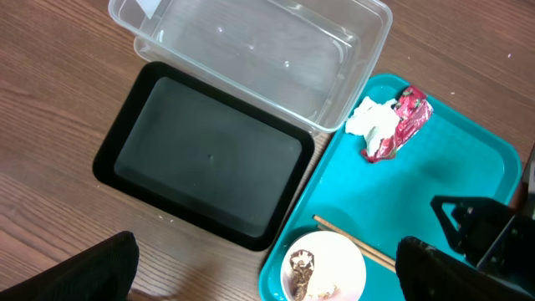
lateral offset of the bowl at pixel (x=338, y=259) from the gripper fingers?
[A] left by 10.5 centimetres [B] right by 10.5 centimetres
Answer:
[B] right by 10.5 centimetres
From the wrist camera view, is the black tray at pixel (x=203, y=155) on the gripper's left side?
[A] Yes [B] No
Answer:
[A] Yes
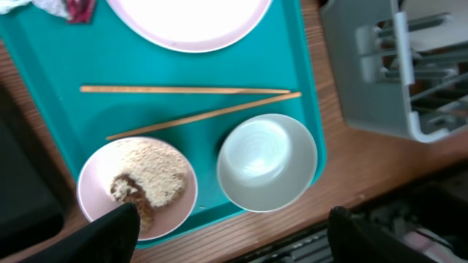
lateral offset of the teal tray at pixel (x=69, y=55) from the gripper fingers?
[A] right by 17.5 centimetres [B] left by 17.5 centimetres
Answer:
[B] left by 17.5 centimetres
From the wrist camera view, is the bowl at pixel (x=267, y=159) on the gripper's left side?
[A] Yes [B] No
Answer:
[B] No
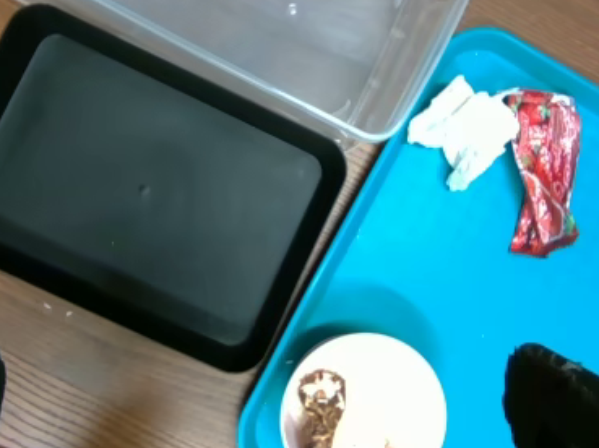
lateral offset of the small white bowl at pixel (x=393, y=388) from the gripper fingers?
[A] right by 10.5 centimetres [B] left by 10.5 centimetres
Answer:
[A] right by 10.5 centimetres
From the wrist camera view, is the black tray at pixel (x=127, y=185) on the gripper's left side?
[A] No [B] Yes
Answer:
[B] Yes
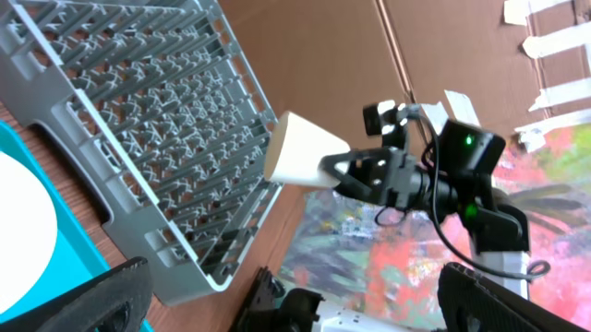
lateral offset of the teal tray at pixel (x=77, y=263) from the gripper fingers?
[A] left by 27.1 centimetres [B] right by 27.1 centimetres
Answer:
[A] left by 27.1 centimetres
